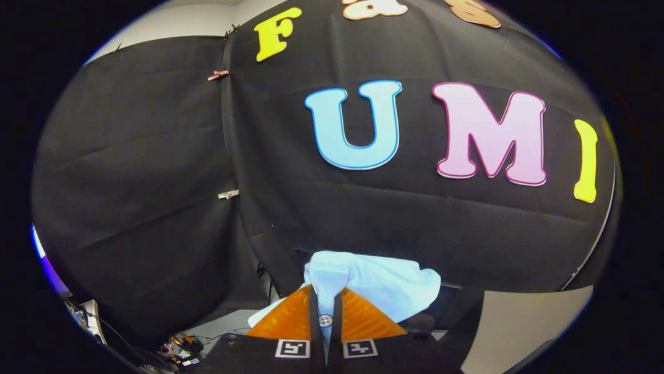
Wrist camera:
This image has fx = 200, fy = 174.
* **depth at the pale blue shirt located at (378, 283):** 13.3 centimeters
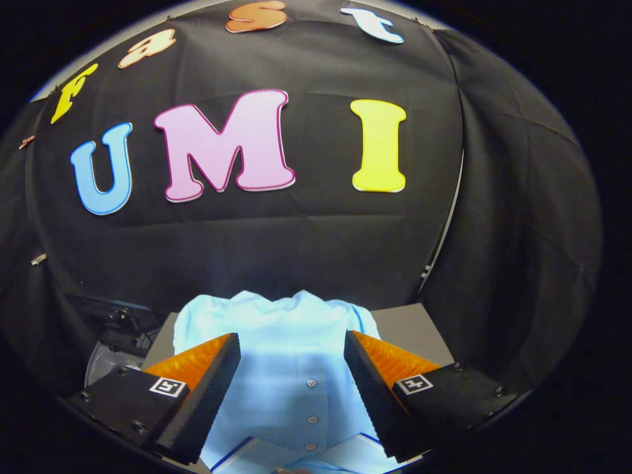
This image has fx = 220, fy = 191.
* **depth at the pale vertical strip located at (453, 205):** 61.5 centimeters
